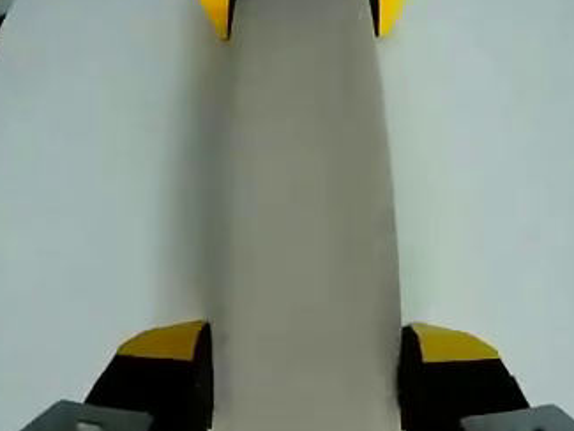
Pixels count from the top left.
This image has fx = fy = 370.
Which is nearest the camera out of point [83, 258] and point [371, 98]? point [371, 98]
Distance of point [48, 198] from the lens? [centimeters] Leave out the unit. 14.9
Range to point [50, 128]? [centimeters] Leave out the unit. 15.8
